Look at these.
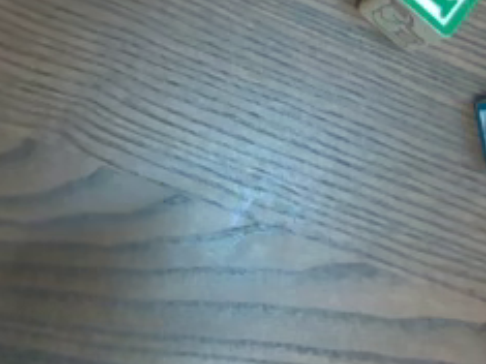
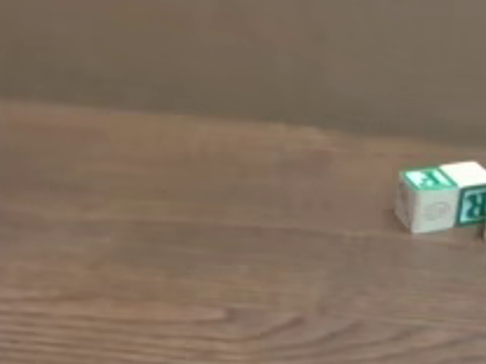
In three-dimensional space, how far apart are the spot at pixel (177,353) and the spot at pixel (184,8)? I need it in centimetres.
34.1
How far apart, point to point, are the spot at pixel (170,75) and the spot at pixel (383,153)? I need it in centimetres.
19.7
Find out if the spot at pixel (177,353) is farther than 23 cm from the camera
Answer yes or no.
yes
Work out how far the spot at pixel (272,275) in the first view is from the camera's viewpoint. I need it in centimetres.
27.3
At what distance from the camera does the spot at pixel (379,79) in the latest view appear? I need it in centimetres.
61.7
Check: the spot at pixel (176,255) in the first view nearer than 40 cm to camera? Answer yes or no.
yes
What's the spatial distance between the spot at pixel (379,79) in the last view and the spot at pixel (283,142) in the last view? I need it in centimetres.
9.7
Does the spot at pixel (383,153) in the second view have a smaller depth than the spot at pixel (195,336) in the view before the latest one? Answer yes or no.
no
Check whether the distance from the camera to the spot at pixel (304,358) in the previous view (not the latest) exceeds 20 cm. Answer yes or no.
yes
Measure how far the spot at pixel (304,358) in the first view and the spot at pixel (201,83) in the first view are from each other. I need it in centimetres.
11.7
